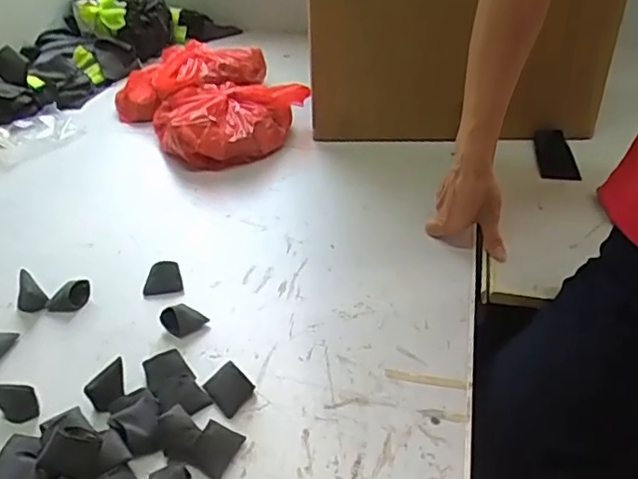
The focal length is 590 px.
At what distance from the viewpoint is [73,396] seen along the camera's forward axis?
0.55 m

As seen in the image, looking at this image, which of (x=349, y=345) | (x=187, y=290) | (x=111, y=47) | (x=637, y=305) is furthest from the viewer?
(x=111, y=47)

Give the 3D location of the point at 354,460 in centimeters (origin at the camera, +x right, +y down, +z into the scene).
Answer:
(3.0, 18.5, 49.0)

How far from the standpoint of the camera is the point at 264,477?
47.9cm

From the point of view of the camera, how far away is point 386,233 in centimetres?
75.6

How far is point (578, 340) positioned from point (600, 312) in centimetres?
3.1

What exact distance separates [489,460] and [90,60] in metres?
1.01

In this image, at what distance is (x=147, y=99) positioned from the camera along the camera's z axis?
3.269 ft

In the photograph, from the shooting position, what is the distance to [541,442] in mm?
523

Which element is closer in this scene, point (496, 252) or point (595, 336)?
point (595, 336)

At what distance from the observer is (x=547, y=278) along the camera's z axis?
0.66 m

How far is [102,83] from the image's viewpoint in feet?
3.75

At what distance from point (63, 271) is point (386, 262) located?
0.39 meters

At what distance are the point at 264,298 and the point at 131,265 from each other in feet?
0.58

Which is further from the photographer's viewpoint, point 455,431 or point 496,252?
point 496,252

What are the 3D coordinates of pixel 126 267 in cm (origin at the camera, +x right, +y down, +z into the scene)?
(-23.2, 3.4, 70.6)

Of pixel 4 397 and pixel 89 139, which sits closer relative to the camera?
pixel 4 397

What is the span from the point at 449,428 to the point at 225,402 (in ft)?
0.66

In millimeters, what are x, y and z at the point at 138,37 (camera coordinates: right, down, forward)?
(-364, -406, 1181)

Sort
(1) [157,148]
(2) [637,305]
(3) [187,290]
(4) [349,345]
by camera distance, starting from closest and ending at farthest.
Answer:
(2) [637,305] → (4) [349,345] → (3) [187,290] → (1) [157,148]

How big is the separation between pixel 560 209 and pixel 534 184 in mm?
52

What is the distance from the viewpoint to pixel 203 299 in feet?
2.16

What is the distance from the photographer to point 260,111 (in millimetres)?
910
